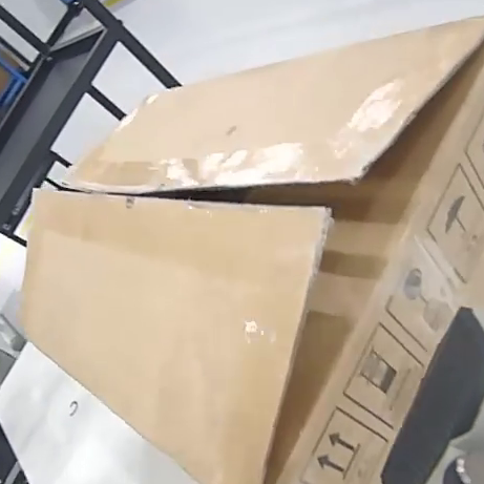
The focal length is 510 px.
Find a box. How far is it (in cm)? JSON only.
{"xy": [255, 271], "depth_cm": 21.3}
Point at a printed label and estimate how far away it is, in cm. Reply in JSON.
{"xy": [344, 460], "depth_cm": 21.9}
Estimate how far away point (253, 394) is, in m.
0.204
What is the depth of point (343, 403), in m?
0.208
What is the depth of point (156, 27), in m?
3.028
